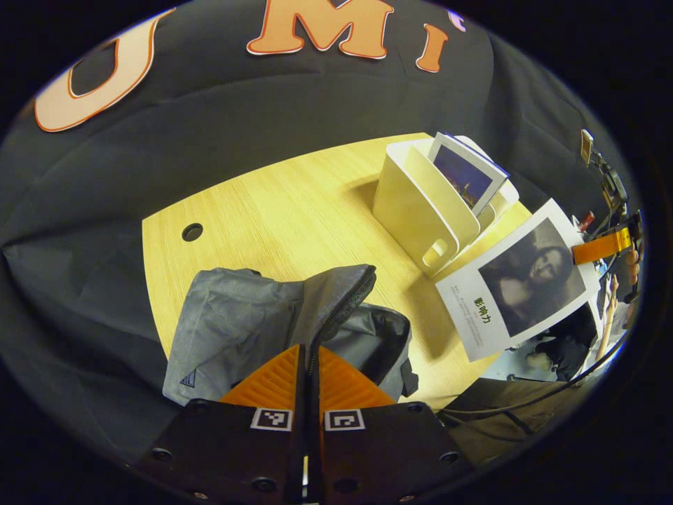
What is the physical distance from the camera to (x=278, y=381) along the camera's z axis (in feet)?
0.294

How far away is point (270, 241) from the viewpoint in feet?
1.530

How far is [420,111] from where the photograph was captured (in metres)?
0.651

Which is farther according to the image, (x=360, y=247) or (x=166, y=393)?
(x=360, y=247)

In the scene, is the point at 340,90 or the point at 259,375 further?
the point at 340,90

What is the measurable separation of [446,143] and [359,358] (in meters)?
0.493

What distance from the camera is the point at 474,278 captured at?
0.295m

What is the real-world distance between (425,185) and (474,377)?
0.482m

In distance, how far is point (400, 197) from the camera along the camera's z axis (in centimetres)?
42.0

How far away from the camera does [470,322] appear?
0.905 ft

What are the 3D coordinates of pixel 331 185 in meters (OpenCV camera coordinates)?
(-0.010, -0.206, 0.583)

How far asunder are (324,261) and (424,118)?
794 millimetres

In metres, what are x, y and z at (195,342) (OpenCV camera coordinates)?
(-0.230, 0.173, 0.293)

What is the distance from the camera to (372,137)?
2.406 ft

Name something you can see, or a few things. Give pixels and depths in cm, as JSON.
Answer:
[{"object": "bag", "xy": [279, 322], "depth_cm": 34.5}, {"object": "table", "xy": [293, 203], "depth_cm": 53.3}]

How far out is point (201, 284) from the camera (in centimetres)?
35.4

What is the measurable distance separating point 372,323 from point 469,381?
281 mm

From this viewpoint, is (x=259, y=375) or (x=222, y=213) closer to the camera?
(x=259, y=375)
